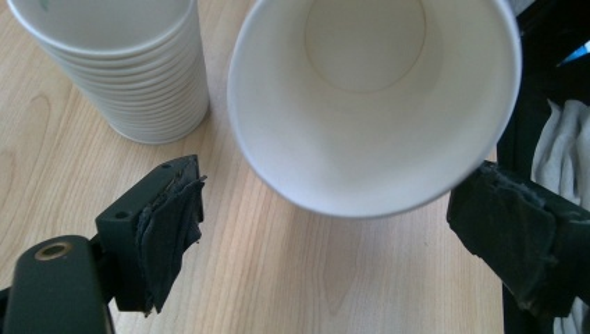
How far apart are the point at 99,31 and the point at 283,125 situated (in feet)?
0.257

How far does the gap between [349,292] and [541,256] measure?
5.84 inches

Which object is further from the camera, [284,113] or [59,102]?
[59,102]

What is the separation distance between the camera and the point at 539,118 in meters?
0.303

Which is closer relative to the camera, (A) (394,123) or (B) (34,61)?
(A) (394,123)

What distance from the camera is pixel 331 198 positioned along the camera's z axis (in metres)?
0.100

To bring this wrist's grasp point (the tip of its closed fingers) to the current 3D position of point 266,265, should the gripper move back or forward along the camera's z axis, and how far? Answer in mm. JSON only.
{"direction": "forward", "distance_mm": 83}

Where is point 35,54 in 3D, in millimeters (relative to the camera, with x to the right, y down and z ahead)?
(-183, -79, 212)

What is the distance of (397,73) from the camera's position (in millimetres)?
124

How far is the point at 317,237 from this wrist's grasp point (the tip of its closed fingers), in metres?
0.103

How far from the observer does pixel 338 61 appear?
4.94 inches

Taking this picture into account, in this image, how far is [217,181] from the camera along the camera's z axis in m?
0.207

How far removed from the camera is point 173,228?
80 millimetres

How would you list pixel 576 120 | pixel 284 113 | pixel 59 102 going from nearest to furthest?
1. pixel 284 113
2. pixel 59 102
3. pixel 576 120

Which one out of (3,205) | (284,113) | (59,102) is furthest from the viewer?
(59,102)

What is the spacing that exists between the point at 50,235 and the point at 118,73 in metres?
0.117

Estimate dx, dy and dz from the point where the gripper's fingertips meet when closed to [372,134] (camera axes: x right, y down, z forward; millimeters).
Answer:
(20, -20, 3)

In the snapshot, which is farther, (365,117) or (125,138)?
(125,138)

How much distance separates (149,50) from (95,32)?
20 millimetres

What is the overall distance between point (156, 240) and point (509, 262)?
8.9 centimetres

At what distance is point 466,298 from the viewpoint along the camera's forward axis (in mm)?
215

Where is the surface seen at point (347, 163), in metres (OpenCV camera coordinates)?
(0.019, -0.001, 0.110)

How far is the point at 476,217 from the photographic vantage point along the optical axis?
87 mm

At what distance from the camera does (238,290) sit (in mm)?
188

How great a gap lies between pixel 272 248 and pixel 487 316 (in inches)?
6.38

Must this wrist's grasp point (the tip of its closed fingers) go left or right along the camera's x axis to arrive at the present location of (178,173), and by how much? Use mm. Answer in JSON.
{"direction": "left", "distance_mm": 43}

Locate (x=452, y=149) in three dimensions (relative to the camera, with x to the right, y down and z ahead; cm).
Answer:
(4.9, -0.6, 9.4)
